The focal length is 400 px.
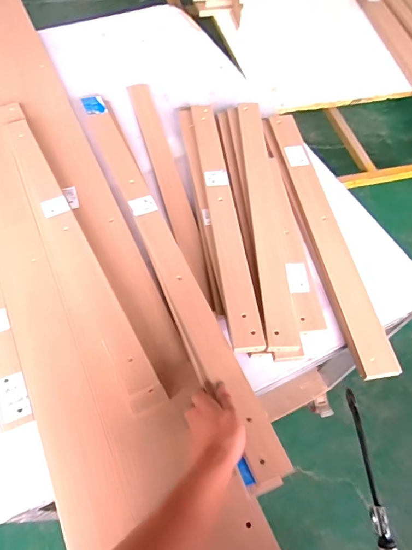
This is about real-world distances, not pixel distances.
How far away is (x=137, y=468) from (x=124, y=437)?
0.151 feet

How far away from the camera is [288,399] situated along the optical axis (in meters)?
1.154

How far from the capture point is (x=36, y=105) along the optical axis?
942mm

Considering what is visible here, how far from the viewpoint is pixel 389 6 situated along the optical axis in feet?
4.162

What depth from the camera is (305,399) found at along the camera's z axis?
1146 millimetres

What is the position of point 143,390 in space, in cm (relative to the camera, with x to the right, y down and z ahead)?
(-9.3, 17.2, 59.8)

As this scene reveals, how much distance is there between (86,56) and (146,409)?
972 mm

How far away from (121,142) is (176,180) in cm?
14.6

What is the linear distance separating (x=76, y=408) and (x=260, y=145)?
0.606 meters

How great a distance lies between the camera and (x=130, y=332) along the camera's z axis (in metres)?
0.631

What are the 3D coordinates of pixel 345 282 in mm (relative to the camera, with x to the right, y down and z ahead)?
(249, 13, 712)

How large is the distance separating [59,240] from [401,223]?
1.495 meters

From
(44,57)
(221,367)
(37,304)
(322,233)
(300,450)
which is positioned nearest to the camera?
(221,367)

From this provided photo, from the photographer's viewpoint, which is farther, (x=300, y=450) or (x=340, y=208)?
(x=300, y=450)

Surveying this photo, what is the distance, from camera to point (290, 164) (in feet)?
2.812

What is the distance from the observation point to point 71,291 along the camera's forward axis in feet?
2.267

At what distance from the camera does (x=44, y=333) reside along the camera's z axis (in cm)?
65.9

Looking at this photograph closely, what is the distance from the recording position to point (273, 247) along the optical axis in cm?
71.1

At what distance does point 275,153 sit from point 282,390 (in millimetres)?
670

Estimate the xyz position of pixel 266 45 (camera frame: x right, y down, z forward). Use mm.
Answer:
(187, -704, 1229)

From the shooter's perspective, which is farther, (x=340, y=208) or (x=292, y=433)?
(x=292, y=433)

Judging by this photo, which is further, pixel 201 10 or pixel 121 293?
pixel 201 10

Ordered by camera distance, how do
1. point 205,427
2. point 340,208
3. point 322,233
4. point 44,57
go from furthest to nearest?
point 44,57, point 340,208, point 322,233, point 205,427
